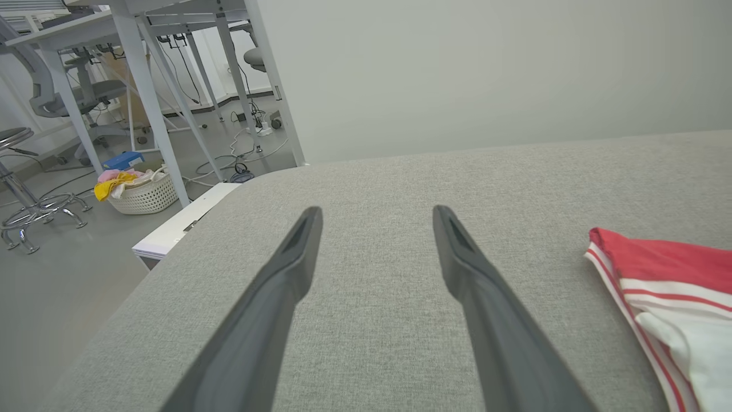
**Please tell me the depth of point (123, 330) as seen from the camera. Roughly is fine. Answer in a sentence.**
The depth is 26 centimetres.

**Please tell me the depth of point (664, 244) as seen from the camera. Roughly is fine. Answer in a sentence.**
The depth is 21 centimetres.

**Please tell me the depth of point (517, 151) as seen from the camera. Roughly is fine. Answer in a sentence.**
The depth is 42 centimetres.

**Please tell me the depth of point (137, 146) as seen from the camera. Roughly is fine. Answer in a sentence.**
The depth is 229 centimetres.

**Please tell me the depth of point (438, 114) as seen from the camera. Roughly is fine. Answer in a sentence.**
The depth is 66 centimetres.

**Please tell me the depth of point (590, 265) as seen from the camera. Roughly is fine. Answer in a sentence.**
The depth is 22 centimetres.

